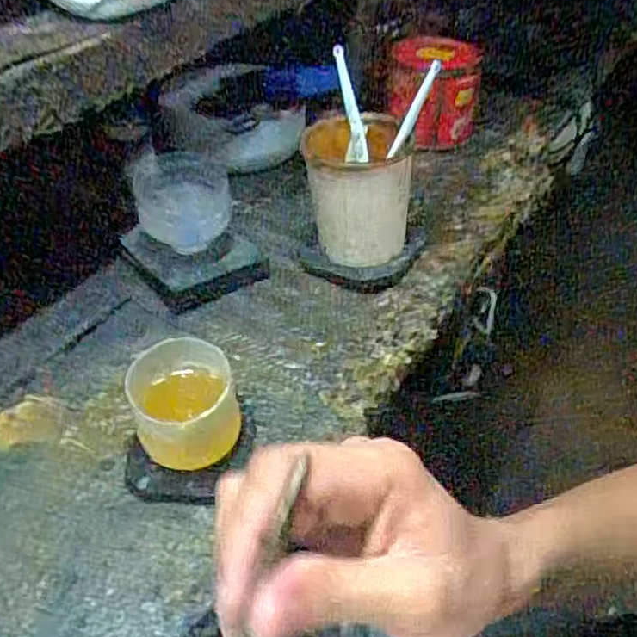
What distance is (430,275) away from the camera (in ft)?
1.885

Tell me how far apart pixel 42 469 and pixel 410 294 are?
317 millimetres

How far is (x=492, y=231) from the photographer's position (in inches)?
24.81

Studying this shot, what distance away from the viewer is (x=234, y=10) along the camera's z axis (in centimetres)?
62.2

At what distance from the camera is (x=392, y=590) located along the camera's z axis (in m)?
0.217

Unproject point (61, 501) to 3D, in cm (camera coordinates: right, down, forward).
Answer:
(-16.9, 12.1, 42.7)

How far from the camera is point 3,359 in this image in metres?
0.492

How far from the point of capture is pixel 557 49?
2.335 feet

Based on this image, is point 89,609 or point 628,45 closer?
point 89,609

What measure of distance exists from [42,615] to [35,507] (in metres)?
0.077

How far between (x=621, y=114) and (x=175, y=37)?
0.412 meters

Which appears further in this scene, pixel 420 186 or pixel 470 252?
pixel 420 186

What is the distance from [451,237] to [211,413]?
1.081ft

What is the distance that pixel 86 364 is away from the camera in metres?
0.508

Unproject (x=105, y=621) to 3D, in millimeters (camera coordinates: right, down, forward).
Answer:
(-122, 174, 366)

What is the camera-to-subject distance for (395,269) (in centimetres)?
57.4

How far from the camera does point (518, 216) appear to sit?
66.3cm

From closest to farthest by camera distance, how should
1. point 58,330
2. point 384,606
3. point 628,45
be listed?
point 384,606 < point 58,330 < point 628,45

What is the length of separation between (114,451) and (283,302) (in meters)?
0.187

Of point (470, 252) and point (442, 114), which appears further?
point (442, 114)

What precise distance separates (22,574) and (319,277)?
1.062ft

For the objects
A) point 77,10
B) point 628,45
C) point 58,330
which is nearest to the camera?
point 77,10

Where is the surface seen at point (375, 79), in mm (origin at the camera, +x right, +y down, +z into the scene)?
(64, -264, 736)
